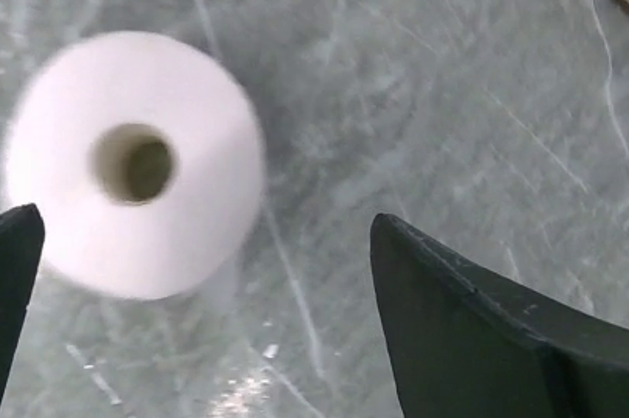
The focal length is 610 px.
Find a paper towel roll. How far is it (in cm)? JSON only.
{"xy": [134, 147], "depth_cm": 27.4}
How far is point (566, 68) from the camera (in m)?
0.365
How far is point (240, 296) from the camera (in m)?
0.350
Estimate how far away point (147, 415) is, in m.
0.344
